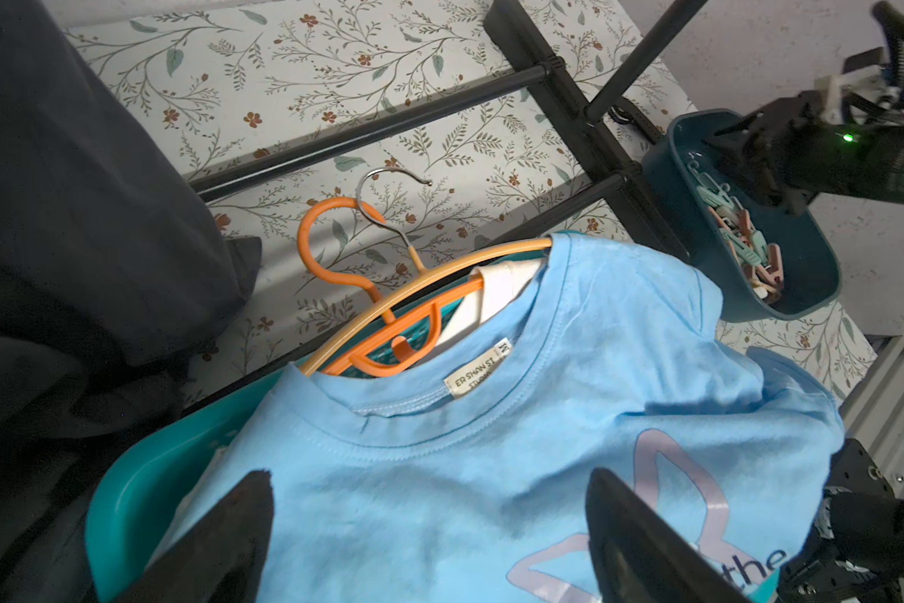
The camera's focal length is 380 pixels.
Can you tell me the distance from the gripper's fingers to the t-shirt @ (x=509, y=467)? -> 5.1 inches.
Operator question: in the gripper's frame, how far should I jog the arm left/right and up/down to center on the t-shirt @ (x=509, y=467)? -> Right 1.5 inches; down 3.7 inches.
